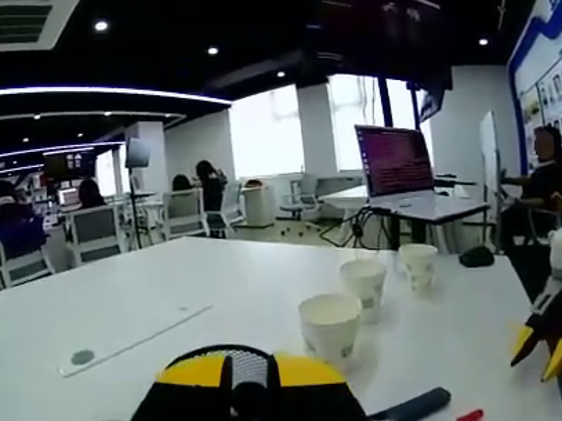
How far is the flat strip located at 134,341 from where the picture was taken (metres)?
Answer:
0.379 m
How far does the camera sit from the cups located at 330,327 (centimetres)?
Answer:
27.7 cm
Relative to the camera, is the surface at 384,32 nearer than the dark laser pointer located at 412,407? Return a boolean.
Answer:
False
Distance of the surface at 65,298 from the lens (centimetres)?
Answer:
54.0 cm
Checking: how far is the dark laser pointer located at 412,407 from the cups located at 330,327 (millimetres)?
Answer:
122 mm
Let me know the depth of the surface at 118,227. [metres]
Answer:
2.406 m
